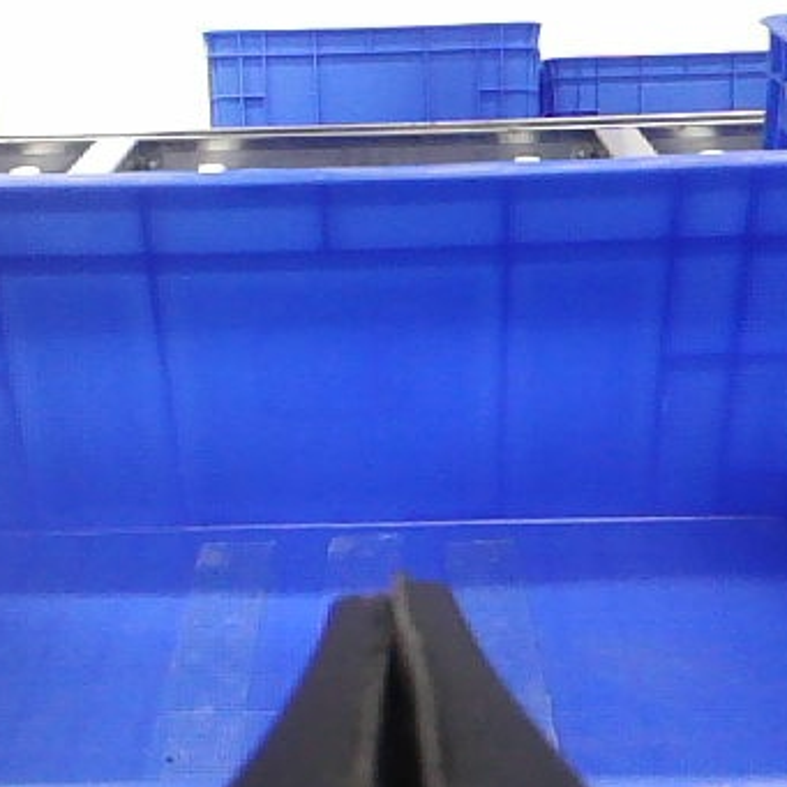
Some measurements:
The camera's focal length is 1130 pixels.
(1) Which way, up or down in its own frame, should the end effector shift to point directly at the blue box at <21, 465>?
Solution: down
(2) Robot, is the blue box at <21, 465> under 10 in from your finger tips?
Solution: no
